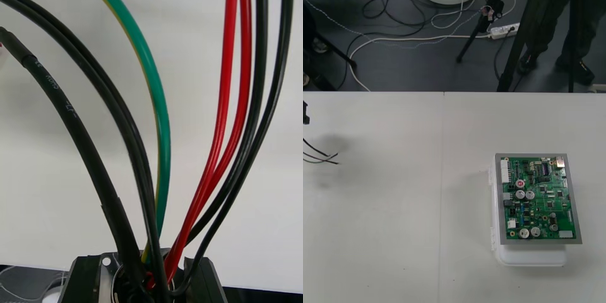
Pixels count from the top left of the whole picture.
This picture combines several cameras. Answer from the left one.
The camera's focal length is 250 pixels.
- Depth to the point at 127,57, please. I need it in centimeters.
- around 13 centimeters
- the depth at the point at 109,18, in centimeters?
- around 12 centimeters
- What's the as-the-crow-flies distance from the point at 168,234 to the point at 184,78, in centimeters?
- around 12 centimeters
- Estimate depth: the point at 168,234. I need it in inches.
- around 8 inches
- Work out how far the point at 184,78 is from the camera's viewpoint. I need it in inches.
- around 5 inches
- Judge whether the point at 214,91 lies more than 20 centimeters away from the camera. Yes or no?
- no
